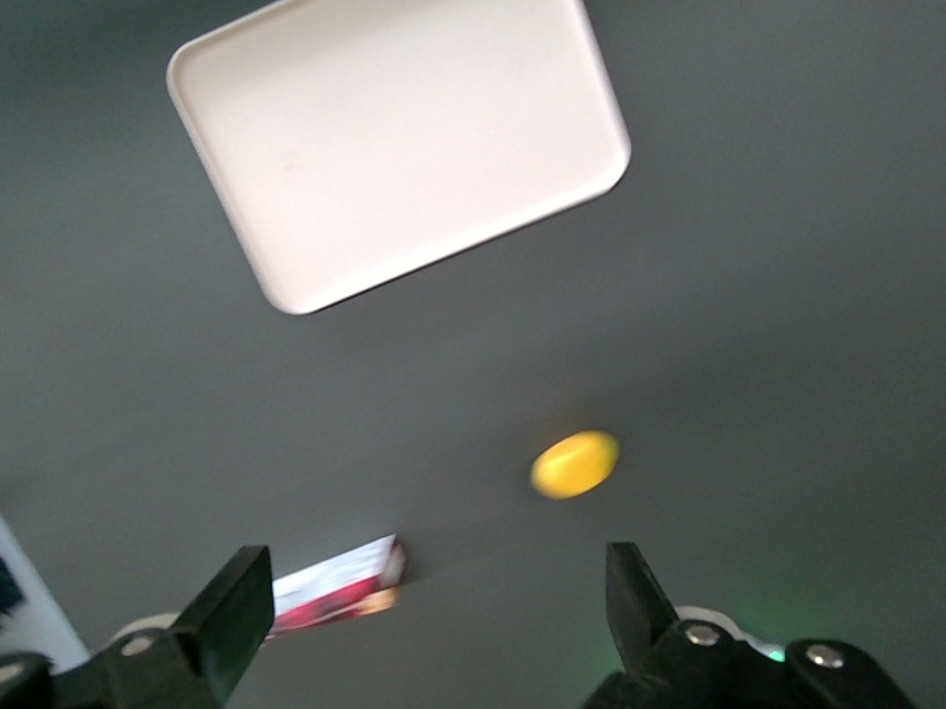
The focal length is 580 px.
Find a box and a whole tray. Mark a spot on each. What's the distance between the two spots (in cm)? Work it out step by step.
Box: pixel (333, 584), depth: about 58.5 cm
Whole tray: pixel (399, 141), depth: about 55.1 cm
Gap across the image: about 44.6 cm
Depth gap = 58.5 - 55.1 = 3.4 cm
Distance = sqrt(gap across the image^2 + depth gap^2) = sqrt(44.6^2 + 3.4^2) = 44.7 cm
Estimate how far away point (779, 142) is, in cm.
55.1
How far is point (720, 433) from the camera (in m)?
0.618
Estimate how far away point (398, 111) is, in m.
0.545
